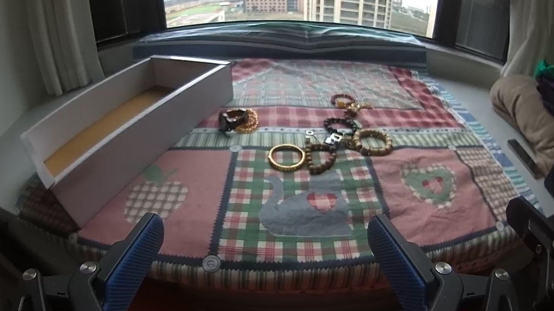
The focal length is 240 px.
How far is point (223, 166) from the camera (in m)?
0.42
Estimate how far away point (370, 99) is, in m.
0.61
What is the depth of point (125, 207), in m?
0.34
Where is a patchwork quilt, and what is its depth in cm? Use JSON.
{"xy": [247, 226], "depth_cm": 31.5}
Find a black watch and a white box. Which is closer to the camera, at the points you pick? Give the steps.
Black watch: at (231, 119), depth ≈ 52.9 cm
White box: at (98, 172), depth ≈ 31.8 cm
Compare the depths: 31.8 < 52.9
Answer: white box
